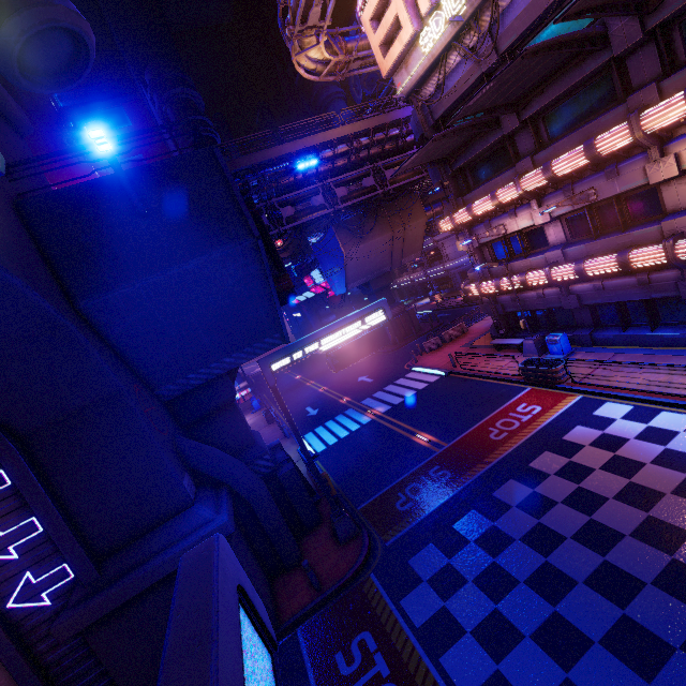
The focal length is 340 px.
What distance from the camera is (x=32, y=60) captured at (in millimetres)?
9156

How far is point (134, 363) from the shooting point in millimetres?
10570

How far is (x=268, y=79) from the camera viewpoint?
2798 inches

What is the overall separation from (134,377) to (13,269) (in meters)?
4.64

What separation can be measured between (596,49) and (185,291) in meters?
16.4

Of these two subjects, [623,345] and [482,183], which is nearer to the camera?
[623,345]

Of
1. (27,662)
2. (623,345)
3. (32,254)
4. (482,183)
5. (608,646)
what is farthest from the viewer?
(482,183)

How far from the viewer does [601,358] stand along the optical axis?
16.5 meters

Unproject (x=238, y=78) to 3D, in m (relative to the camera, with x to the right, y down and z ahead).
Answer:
(-22.41, -56.67, 73.56)

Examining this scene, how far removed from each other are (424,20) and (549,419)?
64.4ft

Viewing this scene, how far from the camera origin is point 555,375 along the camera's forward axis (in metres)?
15.9

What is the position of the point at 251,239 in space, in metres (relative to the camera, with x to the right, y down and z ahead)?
(-2.66, -3.01, 9.97)

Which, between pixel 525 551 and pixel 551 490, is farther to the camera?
pixel 551 490

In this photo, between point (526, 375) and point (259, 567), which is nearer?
point (259, 567)

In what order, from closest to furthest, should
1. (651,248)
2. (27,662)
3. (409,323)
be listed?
(27,662)
(651,248)
(409,323)

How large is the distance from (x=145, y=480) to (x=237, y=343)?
5049 millimetres

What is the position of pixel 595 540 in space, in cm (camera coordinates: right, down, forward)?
(649, 509, 882)

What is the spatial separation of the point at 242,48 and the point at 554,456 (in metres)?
95.7

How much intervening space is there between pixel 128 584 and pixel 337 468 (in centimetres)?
1062

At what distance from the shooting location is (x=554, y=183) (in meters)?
16.0

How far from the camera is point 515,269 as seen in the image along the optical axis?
2012cm

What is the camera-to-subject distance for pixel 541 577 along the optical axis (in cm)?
855

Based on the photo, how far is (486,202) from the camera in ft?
61.5
